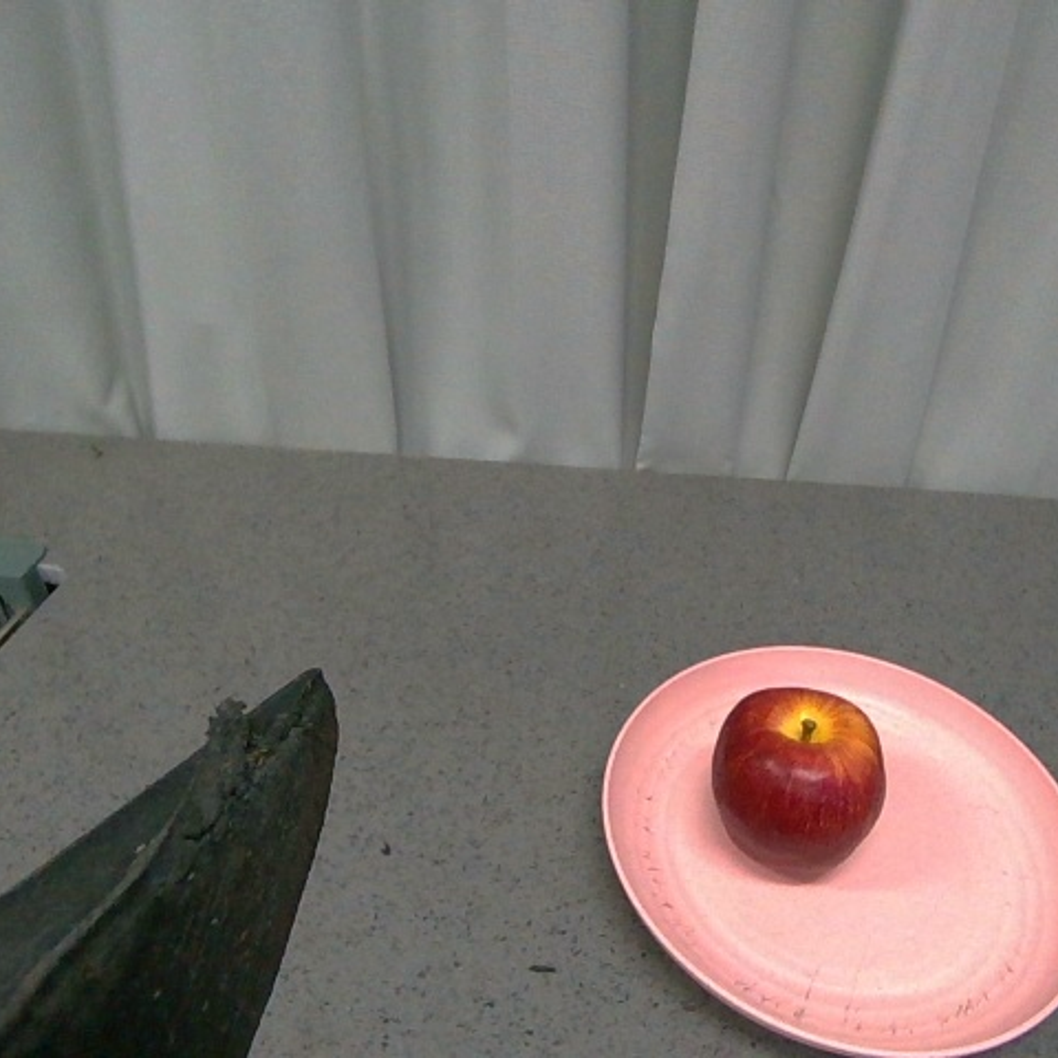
For a 0.1 m opening, is the apple @ (799, 759) narrow enough?
yes
I want to know how far the plate @ (946, 937) is from the camera. Give it in m.
~0.384 m
